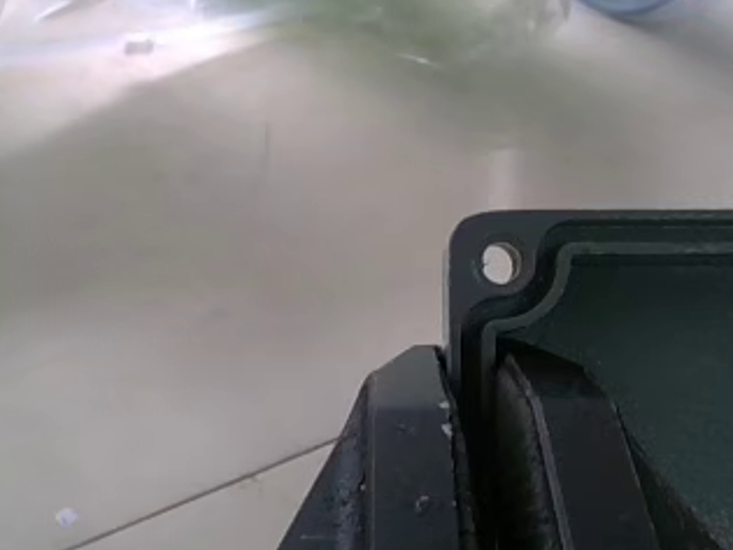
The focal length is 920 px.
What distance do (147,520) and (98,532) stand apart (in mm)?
13

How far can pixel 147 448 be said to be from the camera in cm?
25.2

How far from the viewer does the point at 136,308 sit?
0.927 feet

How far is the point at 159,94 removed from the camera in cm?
34.7

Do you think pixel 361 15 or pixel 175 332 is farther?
pixel 361 15

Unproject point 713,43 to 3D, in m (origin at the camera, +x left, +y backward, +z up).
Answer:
(-0.189, -0.500, 0.126)

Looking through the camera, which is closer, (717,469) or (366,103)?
(717,469)

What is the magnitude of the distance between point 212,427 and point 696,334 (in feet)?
0.603

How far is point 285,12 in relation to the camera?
14.81 inches

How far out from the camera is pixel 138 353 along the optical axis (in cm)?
27.2

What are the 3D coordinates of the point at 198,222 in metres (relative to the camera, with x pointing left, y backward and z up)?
(0.056, -0.311, 0.017)

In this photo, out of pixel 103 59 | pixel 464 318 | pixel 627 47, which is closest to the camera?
pixel 464 318

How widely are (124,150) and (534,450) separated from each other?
276mm

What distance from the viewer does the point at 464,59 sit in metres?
0.406

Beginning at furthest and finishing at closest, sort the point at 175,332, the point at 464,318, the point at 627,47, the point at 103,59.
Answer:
the point at 627,47 > the point at 103,59 > the point at 175,332 > the point at 464,318

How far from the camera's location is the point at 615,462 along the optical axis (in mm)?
69

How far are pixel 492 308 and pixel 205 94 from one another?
0.931 feet

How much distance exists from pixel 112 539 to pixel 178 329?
0.235ft

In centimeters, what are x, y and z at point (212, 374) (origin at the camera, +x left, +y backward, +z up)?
(4.6, -27.4, -3.0)

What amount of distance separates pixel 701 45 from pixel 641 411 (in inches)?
17.36

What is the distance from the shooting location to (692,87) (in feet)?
1.487

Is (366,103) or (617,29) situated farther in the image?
(617,29)

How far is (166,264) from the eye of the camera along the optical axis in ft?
0.972
